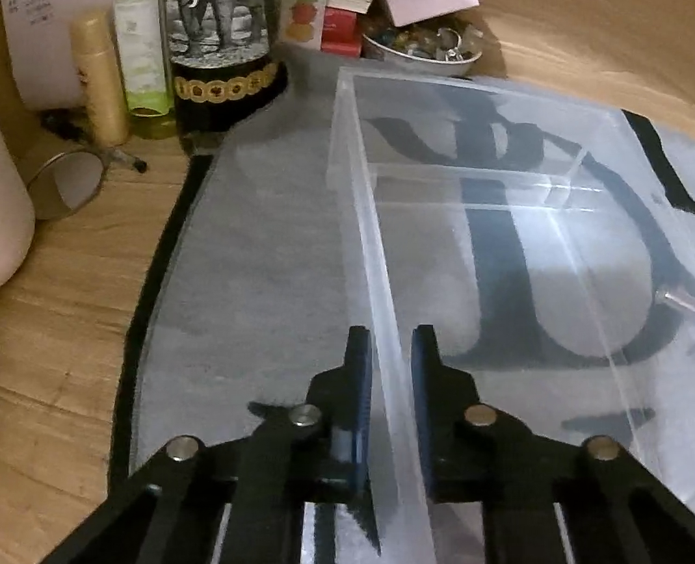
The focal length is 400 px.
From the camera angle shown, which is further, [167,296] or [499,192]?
[499,192]

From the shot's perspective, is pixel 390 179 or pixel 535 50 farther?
pixel 535 50

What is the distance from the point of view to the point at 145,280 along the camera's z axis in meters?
0.194

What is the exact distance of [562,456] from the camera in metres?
0.066

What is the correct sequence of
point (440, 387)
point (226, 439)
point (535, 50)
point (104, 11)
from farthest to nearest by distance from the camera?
point (535, 50), point (104, 11), point (226, 439), point (440, 387)

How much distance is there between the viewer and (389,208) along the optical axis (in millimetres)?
223

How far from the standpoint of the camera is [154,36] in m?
0.192

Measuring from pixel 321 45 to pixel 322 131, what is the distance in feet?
0.245

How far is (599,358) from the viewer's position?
18.3 centimetres

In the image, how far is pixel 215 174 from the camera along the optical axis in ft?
0.690

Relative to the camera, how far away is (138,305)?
18.6 centimetres

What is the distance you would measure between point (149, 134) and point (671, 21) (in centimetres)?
53.6

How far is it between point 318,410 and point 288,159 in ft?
0.586

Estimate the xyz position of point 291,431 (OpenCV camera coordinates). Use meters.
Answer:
(-0.012, 0.030, 0.077)

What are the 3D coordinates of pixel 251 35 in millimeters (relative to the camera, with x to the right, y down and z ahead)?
(-54, -126, 177)

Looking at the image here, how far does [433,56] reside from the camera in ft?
0.864

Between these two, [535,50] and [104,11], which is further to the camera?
[535,50]

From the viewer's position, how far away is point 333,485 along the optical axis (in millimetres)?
69

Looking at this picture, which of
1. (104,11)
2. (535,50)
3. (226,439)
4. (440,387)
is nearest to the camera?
(440,387)

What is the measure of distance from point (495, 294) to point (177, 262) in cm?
16.5

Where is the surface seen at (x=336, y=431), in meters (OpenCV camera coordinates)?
(-0.003, 0.031, 0.080)

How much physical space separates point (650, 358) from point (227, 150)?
278 mm

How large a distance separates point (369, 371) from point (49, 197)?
0.254 metres
